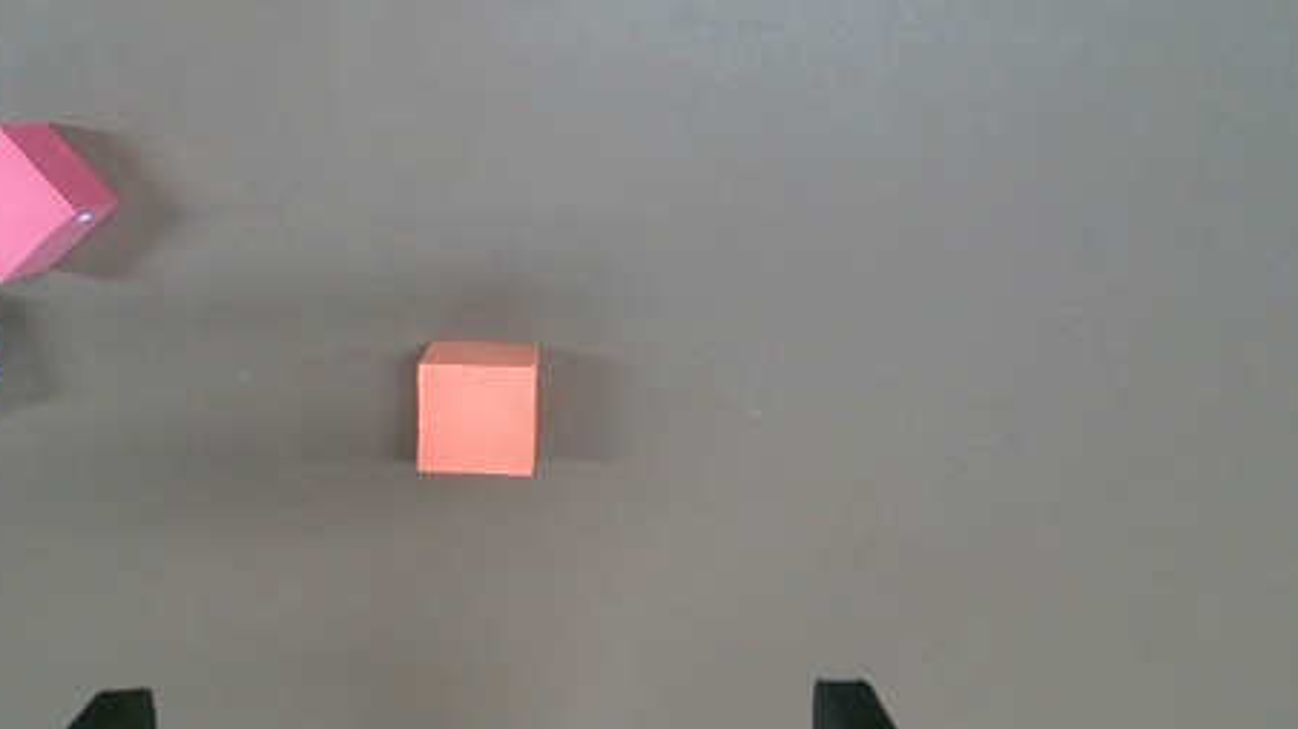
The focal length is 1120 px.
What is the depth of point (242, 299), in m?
0.64
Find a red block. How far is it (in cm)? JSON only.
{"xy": [21, 196], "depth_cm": 57.2}
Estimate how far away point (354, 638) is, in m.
0.68
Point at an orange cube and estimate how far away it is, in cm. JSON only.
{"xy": [475, 383], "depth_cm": 58.7}
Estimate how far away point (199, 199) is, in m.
0.63
